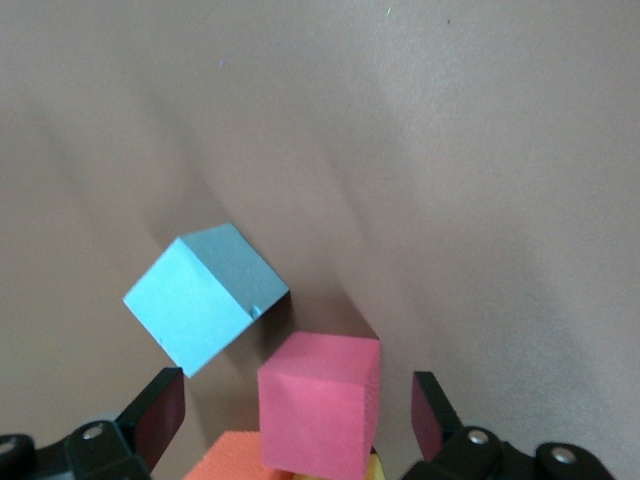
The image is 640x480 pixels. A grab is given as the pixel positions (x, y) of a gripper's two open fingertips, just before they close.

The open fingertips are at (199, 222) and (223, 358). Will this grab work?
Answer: Yes

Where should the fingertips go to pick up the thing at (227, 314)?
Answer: [[202, 222], [221, 358]]

